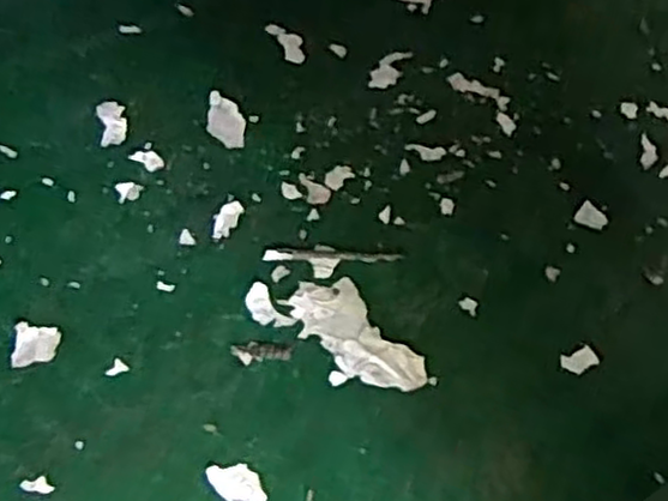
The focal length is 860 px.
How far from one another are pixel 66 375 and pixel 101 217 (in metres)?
0.125

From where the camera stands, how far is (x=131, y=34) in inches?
28.38

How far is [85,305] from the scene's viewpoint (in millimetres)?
578

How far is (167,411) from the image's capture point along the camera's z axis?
0.543 m

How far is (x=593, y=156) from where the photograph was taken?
2.259ft

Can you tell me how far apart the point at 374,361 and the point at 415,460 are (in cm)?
7.0

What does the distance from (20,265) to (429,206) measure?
0.979 feet

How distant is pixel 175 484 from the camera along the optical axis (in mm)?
521

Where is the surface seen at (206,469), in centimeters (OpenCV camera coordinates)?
(-7.8, 13.5, 52.7)

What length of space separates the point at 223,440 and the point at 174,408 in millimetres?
38

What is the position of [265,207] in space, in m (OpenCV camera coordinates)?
(-0.051, -0.032, 0.636)

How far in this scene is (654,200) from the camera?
67.1 cm

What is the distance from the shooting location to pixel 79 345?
22.13 inches

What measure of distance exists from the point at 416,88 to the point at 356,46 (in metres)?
0.069

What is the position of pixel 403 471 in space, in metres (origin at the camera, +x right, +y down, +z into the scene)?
(0.043, 0.138, 0.538)

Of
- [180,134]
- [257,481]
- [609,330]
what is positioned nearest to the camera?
[257,481]

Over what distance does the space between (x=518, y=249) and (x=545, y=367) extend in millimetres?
93

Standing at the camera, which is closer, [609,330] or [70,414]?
[70,414]

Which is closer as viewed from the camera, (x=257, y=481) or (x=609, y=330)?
(x=257, y=481)

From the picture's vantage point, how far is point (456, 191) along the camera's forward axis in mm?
655

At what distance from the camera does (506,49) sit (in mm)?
755

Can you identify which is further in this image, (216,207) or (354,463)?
(216,207)

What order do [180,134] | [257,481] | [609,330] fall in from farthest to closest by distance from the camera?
[180,134] → [609,330] → [257,481]
